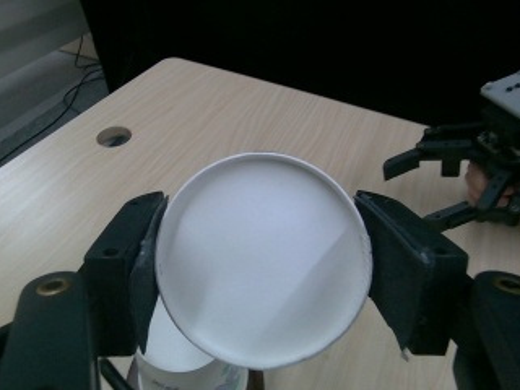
Tell me the width of the paper cup at 265,255 in the real world. Give it in inches. Digits only.
2.0
